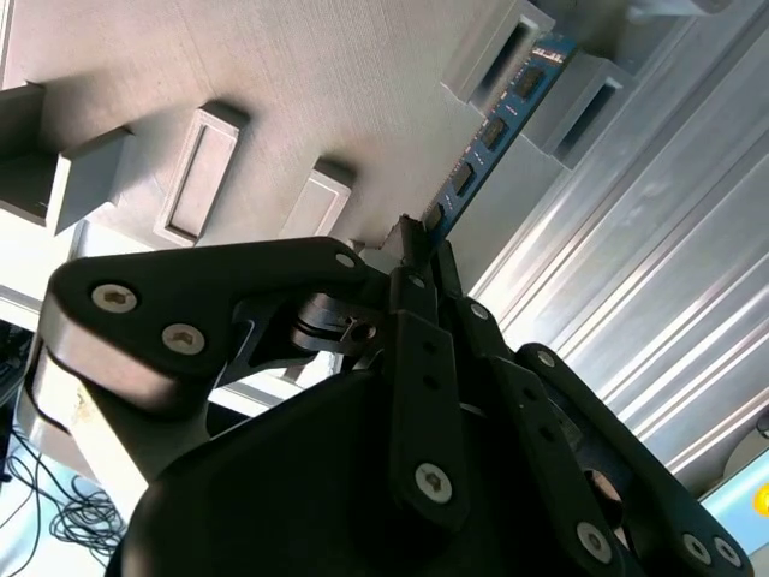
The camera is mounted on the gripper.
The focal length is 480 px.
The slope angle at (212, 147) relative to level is 4°.
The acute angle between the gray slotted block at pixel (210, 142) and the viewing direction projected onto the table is 31°.
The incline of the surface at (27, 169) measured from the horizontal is 86°.
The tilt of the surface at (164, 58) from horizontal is 0°.
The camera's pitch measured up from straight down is 32°.
